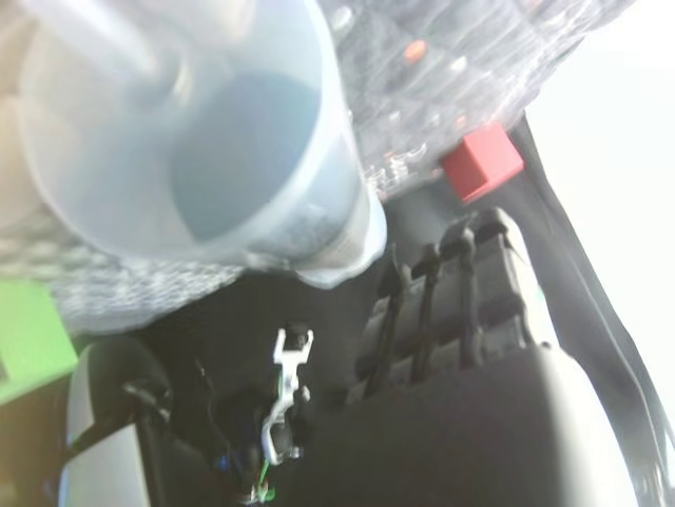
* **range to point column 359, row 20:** 11.2 centimetres
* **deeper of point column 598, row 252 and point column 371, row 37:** point column 598, row 252
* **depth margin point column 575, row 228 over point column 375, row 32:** 27.6 centimetres
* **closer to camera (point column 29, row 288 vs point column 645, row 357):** point column 29, row 288
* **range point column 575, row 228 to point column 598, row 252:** 3.9 centimetres
